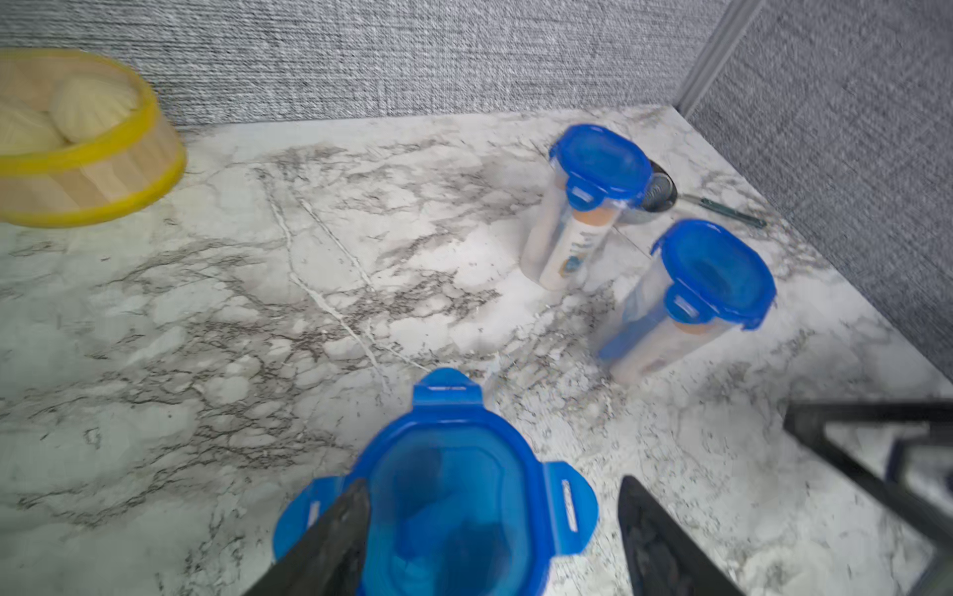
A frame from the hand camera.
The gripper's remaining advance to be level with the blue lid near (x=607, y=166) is 9 inches.
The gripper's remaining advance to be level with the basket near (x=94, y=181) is 9 inches.
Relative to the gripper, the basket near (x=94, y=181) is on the left.
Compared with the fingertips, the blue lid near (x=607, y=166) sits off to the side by 4 inches to the right.
